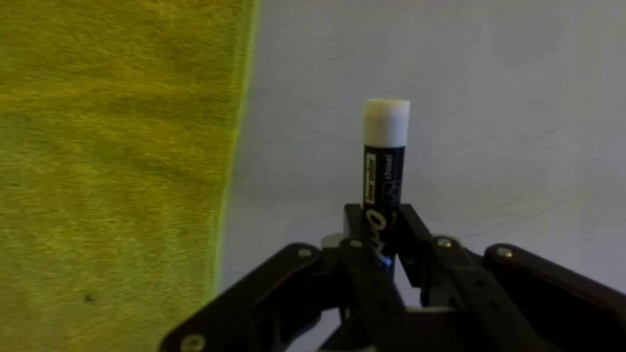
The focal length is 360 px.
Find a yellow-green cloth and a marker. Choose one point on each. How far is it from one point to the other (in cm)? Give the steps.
Yellow-green cloth: pixel (122, 69), depth ≈ 19.9 cm
Marker: pixel (385, 110), depth ≈ 14.5 cm
Offset across the image ≈ 13.9 cm
Depth offset = 19.9 − 14.5 = 5.4 cm
Total distance = √(offset across the image² + depth offset²) = √(13.9² + 5.4²) = 14.9 cm
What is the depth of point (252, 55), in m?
0.200
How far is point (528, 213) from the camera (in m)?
0.232
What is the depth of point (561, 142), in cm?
21.9
